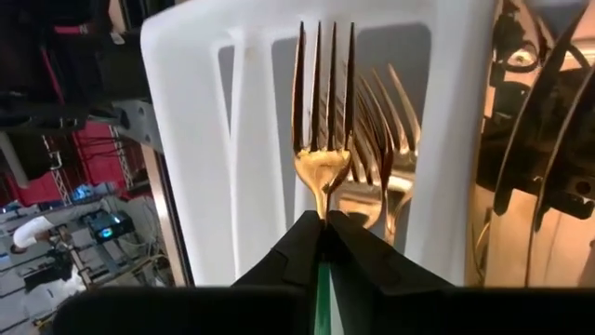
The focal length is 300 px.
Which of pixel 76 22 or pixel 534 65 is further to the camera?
pixel 76 22

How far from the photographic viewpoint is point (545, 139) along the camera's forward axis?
0.300 feet

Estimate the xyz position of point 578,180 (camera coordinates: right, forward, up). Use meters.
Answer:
(0.083, 0.089, -0.003)

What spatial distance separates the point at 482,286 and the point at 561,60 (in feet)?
0.276

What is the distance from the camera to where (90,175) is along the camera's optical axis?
1.922 m

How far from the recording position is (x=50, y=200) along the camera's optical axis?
178.0 centimetres

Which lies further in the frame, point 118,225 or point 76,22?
point 118,225

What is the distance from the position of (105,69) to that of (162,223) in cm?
23.2

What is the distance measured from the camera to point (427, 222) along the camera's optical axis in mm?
111

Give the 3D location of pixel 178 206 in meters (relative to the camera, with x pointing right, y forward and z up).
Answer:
(-0.090, 0.223, -0.026)

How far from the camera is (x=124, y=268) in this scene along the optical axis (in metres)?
4.177

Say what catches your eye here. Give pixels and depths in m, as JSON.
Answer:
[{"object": "fork", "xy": [323, 166], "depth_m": 0.099}]

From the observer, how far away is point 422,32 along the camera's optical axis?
0.110m

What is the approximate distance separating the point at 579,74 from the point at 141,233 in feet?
15.906

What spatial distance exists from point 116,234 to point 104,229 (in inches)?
7.88

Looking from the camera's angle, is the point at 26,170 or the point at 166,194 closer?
the point at 166,194

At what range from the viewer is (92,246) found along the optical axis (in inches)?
178.29

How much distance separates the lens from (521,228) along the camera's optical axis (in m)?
0.103
